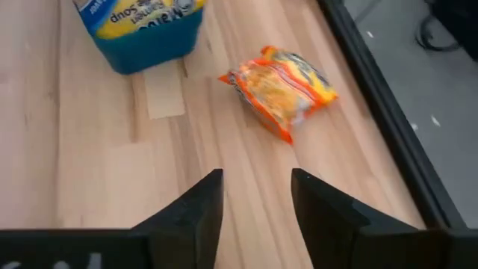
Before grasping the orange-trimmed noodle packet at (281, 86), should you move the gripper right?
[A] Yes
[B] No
A
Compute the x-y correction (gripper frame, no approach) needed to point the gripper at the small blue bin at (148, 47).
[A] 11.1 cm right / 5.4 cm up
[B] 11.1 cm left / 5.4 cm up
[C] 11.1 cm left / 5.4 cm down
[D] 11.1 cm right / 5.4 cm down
B
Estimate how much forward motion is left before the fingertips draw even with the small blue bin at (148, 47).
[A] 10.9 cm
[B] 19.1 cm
B
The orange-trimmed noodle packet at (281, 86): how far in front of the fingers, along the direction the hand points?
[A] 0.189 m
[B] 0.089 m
A
